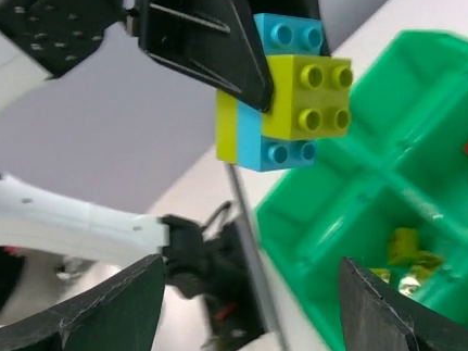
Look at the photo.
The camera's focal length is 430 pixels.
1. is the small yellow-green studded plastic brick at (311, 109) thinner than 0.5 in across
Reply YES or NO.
NO
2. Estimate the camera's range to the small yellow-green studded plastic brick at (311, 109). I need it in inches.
~6.5 in
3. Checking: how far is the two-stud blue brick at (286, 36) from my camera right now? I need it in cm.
~17.5 cm
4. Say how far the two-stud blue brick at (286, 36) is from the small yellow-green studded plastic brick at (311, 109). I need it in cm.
~3.5 cm
